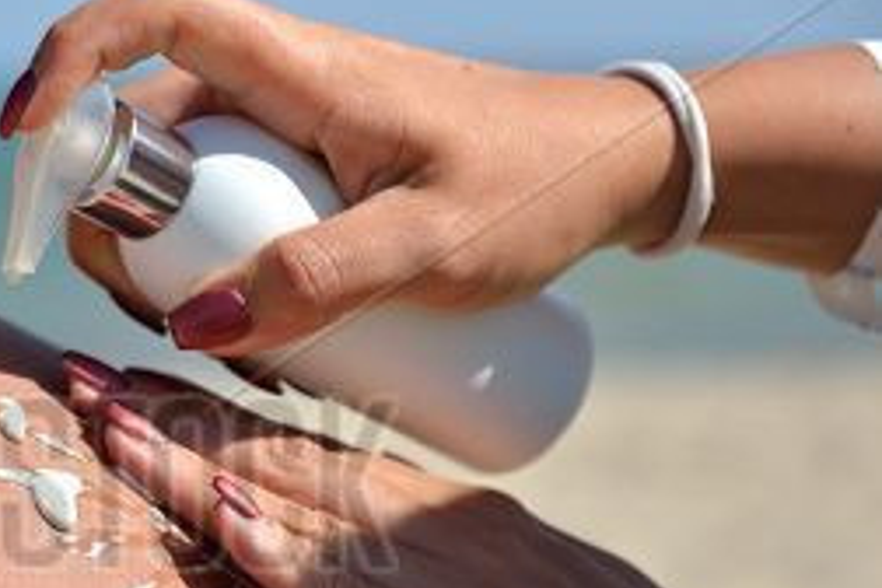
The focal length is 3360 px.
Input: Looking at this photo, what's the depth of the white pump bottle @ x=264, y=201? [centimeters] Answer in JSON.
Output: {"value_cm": 90.7}
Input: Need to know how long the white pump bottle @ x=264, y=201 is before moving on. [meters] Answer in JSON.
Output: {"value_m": 0.165}
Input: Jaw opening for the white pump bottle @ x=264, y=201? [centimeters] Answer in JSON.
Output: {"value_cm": 5.3}
